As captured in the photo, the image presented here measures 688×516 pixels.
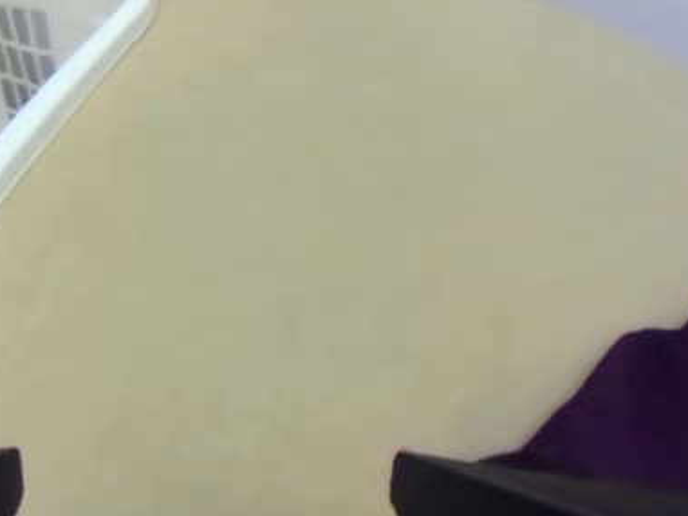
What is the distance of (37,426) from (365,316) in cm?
14.0

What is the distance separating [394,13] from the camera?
0.395 meters

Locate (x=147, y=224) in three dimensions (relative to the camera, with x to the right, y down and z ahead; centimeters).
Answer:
(-8.8, -1.6, 27.2)

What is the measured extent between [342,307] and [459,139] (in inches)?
4.99

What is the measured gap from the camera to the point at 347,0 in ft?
1.307

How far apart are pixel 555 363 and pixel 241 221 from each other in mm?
154

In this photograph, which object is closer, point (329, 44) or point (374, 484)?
point (374, 484)

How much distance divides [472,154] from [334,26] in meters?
0.127

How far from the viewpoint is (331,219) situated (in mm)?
286

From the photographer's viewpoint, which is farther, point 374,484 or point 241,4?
point 241,4

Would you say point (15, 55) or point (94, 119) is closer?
point (94, 119)

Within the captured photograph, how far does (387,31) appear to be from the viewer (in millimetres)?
381

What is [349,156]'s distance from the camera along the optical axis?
12.27 inches

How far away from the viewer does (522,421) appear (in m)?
0.243

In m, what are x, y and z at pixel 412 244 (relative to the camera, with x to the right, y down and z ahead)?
(0.032, -0.006, 0.285)

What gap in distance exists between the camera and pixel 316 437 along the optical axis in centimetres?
22.7

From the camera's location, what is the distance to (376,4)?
0.399 metres

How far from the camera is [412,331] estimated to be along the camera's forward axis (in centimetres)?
25.9

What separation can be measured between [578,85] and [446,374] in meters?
0.237

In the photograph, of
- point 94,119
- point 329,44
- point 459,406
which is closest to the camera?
point 459,406

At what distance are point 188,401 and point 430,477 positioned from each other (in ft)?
0.497

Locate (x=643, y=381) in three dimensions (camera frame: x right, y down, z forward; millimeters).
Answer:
(140, 52, 259)

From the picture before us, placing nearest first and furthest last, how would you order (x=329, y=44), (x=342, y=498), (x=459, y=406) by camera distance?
(x=342, y=498) < (x=459, y=406) < (x=329, y=44)
